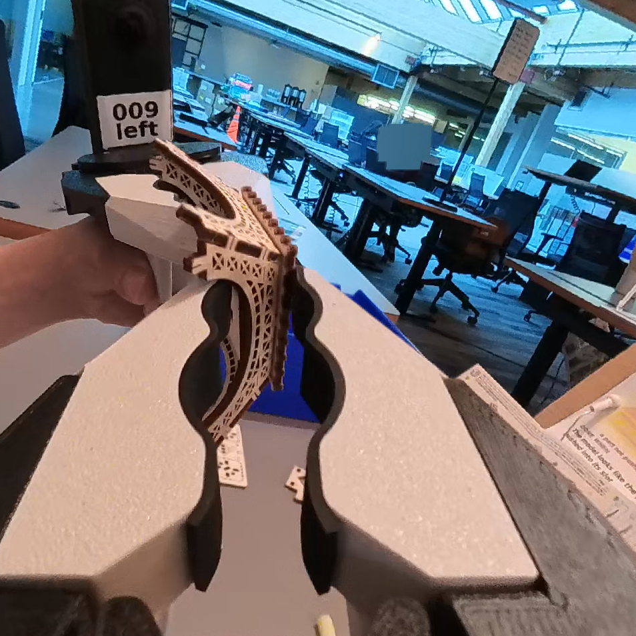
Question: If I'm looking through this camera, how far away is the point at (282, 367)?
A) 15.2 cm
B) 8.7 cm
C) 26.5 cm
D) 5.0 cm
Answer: A

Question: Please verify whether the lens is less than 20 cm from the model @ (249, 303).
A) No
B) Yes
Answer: B

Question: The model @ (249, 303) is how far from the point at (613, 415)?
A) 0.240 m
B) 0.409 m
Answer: B

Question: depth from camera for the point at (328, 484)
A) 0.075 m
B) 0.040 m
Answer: A

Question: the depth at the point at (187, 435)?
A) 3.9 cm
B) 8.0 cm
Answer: B

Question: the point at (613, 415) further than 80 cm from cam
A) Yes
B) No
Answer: B

